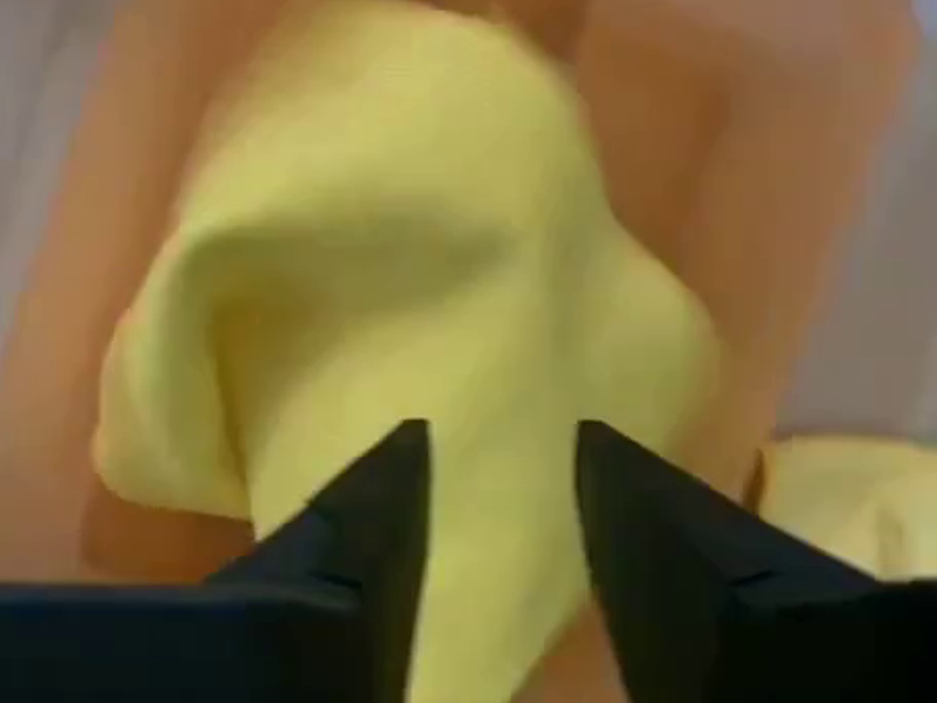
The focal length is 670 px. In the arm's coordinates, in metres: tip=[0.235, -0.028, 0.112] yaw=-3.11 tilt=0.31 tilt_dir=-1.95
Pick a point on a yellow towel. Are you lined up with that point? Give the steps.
Yellow towel: at (400, 278)
Where the gripper would land: (466, 404)
Error right in the image ≈ -0.015 m
Error up in the image ≈ 0.030 m
Image right, in the arm's axes = (cos(yaw), sin(yaw)) = (cos(-3.11), sin(-3.11)) = (-1.000, -0.032)
Image up, in the arm's axes = (-sin(yaw), cos(yaw)) = (0.032, -1.000)
Move = error right · image right + error up · image up = -0.015 · (-1.000, -0.032) + 0.030 · (0.032, -1.000) = (0.016, -0.030) m
Goal = tip + move = (0.235, -0.028) + (0.016, -0.030) = (0.251, -0.058) m
Distance to move = √(0.016² + (-0.030)²) = 0.034 m
Lined up (within 0.02 m)? 0.034 ≥ 0.02, so no
